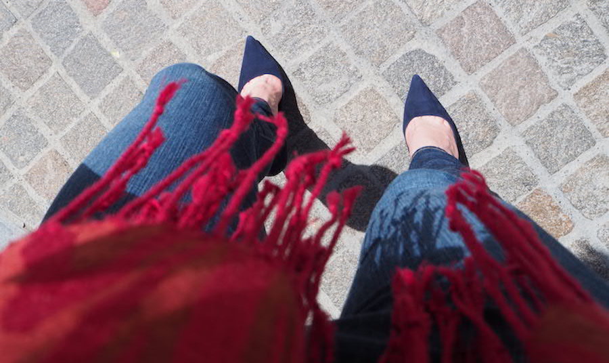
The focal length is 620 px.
the stone paver at (559, 138) real width ... 87 mm
width across the gray stone block at (517, 87) ... 94 mm
estimated depth of the gray stone block at (517, 87) ... 950 mm
viewer distance to the stone paver at (559, 138) ... 940 mm
